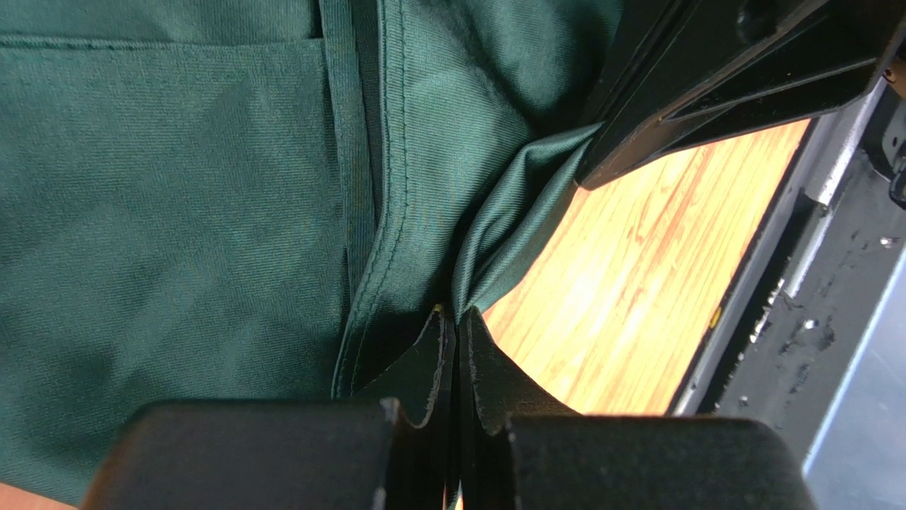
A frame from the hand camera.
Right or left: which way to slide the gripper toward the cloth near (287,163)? left
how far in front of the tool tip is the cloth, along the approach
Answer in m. about 0.018 m
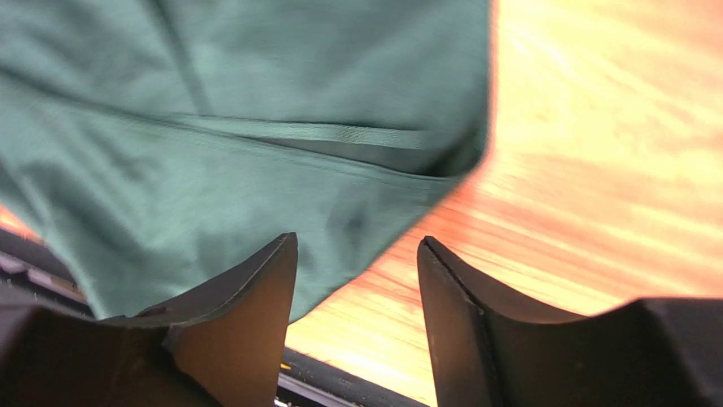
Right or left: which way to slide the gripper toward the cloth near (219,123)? left
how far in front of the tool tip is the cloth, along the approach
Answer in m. about 0.069 m
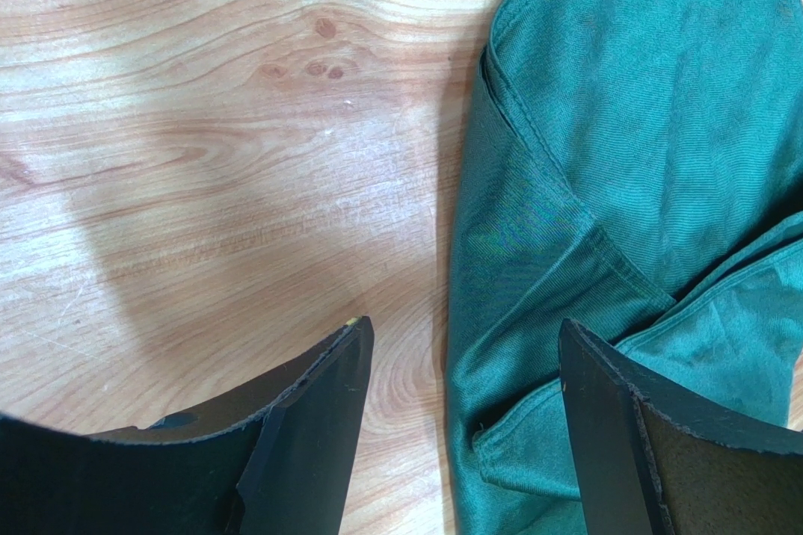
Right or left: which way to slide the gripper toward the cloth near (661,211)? right
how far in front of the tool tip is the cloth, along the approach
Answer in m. about 0.076 m
